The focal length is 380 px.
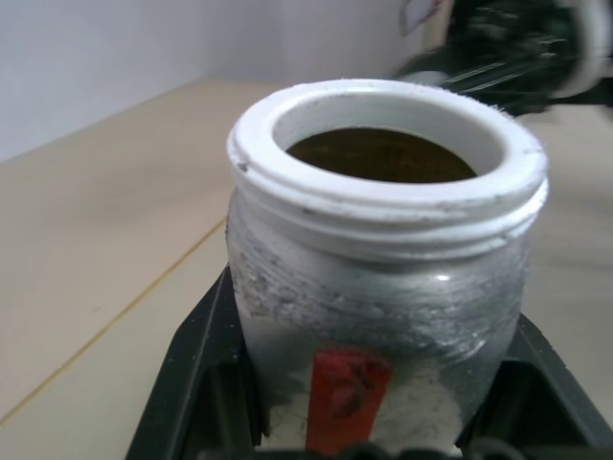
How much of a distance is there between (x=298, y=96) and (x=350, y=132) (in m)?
0.012

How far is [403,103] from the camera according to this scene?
6.4 centimetres

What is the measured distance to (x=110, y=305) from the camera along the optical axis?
0.295 meters

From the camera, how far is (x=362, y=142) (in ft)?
0.224

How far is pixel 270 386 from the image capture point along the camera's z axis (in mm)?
62

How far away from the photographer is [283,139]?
6.0 centimetres

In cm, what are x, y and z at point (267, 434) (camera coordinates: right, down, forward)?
(-0.7, 3.7, 6.8)

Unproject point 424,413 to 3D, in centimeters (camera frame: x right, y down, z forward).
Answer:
(1.8, 2.8, 5.9)

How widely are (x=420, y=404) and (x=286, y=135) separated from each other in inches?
1.85

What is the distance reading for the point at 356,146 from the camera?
0.225ft

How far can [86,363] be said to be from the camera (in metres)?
0.251

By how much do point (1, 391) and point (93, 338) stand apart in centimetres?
5.8

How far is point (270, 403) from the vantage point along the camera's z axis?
2.50 inches

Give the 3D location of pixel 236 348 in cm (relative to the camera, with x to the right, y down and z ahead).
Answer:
(-1.1, 1.9, 6.1)

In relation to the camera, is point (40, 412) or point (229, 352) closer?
point (229, 352)

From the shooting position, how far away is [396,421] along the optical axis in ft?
0.193

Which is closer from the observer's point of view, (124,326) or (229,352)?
(229,352)

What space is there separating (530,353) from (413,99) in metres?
0.047

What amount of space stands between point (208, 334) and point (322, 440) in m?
0.026

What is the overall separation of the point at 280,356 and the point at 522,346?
41 millimetres

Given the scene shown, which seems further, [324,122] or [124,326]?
[124,326]
